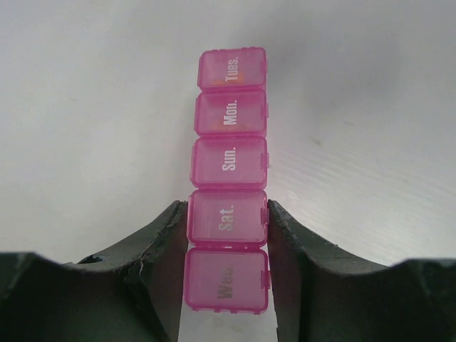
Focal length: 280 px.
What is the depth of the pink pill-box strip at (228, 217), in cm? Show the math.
Physical size: about 2.7 cm
Endpoints: (228, 190), (228, 246)
Size in the image = 246 - 190 = 56 px
Distance = focal length * physical size / size in the image = 280 * 2.7 / 56 = 13.5 cm
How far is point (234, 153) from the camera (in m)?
0.143
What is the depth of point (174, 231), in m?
0.106
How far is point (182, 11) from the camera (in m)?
0.275
